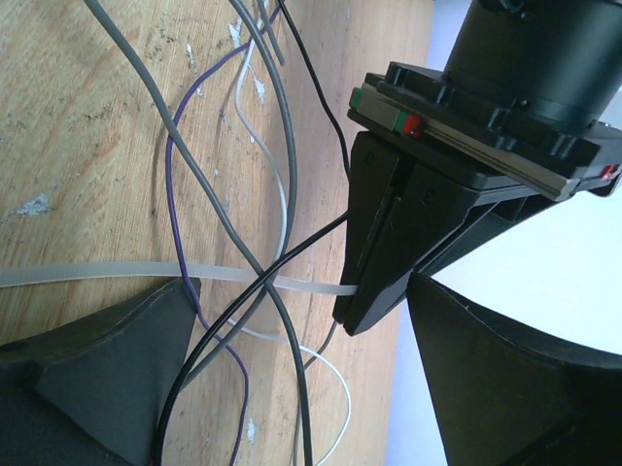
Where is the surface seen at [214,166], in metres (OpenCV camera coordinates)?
(-0.042, -0.030, 0.163)

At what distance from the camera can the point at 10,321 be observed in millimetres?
96

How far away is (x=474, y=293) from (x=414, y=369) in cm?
16.3

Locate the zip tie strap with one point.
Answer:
[107,273]

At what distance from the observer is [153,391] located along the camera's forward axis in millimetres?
108

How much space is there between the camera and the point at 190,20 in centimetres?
14.3

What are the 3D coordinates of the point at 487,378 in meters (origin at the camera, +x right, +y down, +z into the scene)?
(0.040, 0.033, 0.087)

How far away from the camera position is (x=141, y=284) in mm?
133

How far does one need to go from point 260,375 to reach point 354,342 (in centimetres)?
17.7

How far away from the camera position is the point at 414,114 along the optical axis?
127mm

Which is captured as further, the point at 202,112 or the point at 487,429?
the point at 202,112

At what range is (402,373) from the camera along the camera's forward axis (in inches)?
25.62

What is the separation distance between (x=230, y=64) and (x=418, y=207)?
10.5 centimetres

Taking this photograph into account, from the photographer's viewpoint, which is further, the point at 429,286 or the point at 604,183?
the point at 604,183

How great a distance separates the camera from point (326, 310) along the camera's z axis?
0.299 meters

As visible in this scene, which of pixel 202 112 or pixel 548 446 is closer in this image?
pixel 548 446

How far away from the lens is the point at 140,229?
13.0 cm

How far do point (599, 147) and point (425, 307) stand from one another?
0.069 metres
